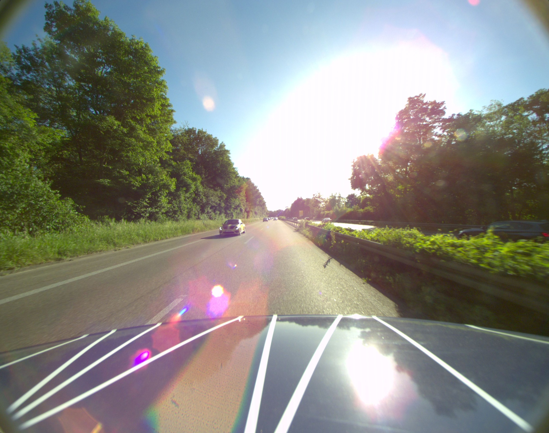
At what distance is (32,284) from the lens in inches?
213

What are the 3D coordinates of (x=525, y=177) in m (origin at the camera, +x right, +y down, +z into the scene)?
(18.75, -3.10, 14.47)

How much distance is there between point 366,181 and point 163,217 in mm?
28444

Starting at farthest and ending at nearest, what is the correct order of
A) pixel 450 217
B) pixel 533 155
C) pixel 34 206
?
1. pixel 450 217
2. pixel 533 155
3. pixel 34 206

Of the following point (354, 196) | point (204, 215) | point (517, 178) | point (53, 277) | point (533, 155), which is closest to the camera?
point (53, 277)

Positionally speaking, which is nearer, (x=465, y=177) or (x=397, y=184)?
(x=465, y=177)

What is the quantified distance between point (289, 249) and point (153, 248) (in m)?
8.19

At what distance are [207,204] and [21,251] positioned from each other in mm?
27476

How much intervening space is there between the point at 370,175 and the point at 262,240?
950 inches

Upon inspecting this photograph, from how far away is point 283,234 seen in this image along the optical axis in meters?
18.0

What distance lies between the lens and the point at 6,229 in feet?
29.1

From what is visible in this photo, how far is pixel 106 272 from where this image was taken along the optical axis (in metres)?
6.41

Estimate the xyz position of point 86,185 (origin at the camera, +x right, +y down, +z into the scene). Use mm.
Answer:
(-16802, -2920, 17089)

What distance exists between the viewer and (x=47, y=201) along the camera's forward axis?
10.5 metres

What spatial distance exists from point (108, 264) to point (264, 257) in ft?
20.2

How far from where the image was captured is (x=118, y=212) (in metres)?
18.5

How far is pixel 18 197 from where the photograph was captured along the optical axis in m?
9.25

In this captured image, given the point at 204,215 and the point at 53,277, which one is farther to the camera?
the point at 204,215

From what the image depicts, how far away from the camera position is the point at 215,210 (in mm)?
38866

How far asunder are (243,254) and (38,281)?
6.36 meters

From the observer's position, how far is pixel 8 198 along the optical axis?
8920mm

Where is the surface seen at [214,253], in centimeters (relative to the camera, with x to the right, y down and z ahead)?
(-295, 169, 933)

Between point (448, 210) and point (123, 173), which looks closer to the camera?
point (123, 173)
